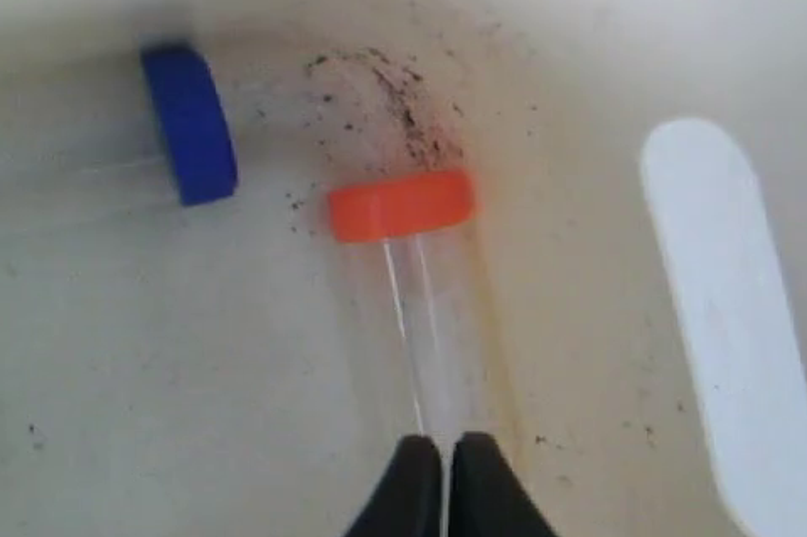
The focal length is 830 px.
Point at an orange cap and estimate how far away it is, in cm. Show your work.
Location: (422, 201)
Edge pixels: (330, 220), (472, 192)
Size in pixels = sqrt((472 - 330)^2 + (220 - 192)^2) = 145 px
Physical size ≈ 3.7 cm
Depth = focal length * physical size / size in pixels = 830 * 3.7 / 145 = 21.2 cm
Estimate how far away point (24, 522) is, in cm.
19.7
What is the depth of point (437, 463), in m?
0.107
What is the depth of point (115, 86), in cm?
19.6
